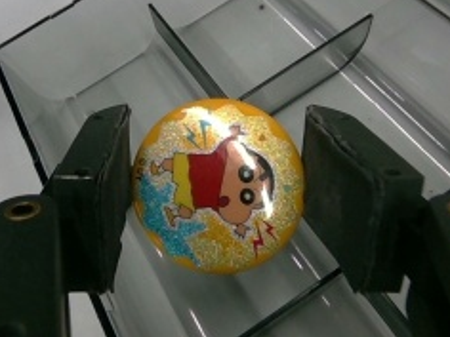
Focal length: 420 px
> The glittery gold round badge seen at (218, 178) — how wide is it in reality?
a) 0.8 centimetres
b) 3.6 centimetres
c) 1.7 centimetres
d) 7.6 centimetres
b)
